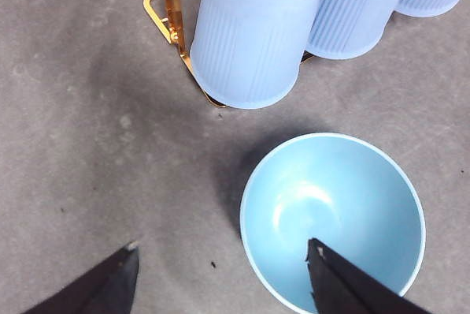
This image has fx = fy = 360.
Input: How far should you strafe to line up with the bowl near (329, 188)? Answer in a sentence.
Output: The arm's lateral step to align the jaws with the bowl near (329, 188) is 8.3 centimetres right.
Input: How far from the camera would you say the bowl near (329, 188) is? Answer in a sentence.
Output: The estimated depth of the bowl near (329, 188) from the camera is 28.4 centimetres.
